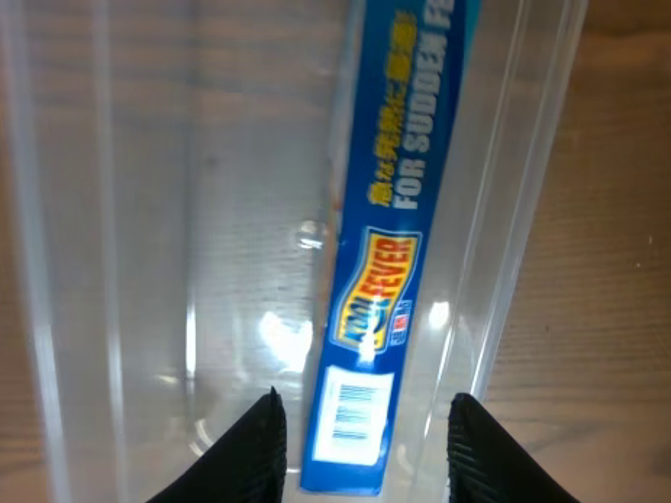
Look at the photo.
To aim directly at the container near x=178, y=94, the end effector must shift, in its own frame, up.
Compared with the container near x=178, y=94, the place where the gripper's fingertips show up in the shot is lower.
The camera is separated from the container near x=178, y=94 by 0.21 m.
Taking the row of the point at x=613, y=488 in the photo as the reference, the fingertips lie above it.
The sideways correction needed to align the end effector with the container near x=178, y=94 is 0.08 m left.
